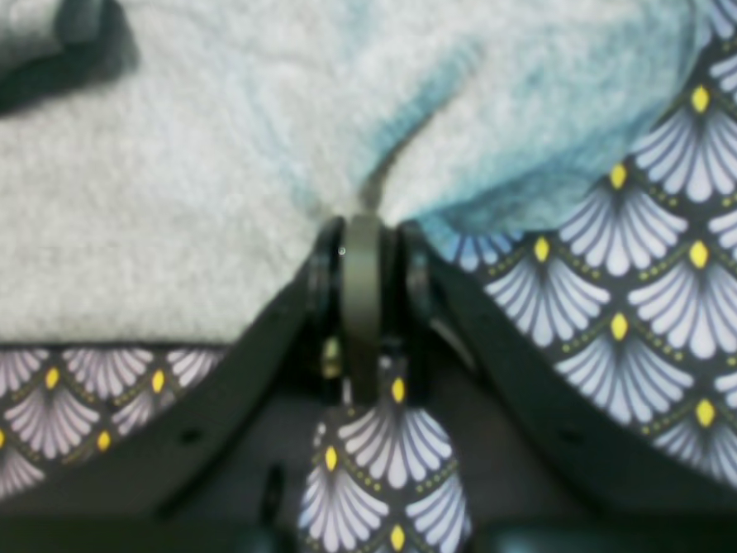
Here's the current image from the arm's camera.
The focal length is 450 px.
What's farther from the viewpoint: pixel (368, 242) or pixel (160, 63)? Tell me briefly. Of pixel (368, 242) and pixel (160, 63), the more distant from the viewpoint is pixel (160, 63).
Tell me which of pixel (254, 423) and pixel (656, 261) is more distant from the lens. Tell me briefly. Comparing pixel (656, 261) and pixel (254, 423), the more distant object is pixel (656, 261).
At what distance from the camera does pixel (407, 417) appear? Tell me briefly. From the viewpoint of this photo, pixel (407, 417) is 12.5 centimetres away.
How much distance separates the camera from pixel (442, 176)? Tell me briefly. Pixel (442, 176) has a depth from the camera of 10.7 centimetres.
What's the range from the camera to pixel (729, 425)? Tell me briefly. From where the picture was taken, pixel (729, 425) is about 10.8 centimetres away.
